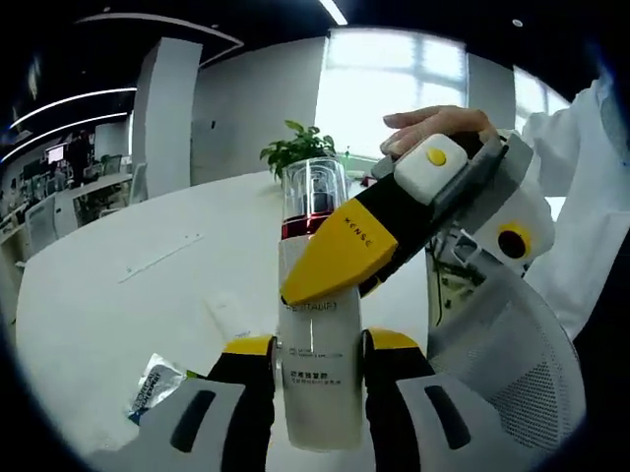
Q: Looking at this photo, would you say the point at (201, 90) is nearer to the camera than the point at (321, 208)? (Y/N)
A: N
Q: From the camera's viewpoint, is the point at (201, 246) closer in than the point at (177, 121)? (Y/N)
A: Y
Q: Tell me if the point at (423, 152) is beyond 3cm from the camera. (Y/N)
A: Y
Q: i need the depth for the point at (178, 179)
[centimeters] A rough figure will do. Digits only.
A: 236
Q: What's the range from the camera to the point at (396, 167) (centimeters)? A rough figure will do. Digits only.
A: 8
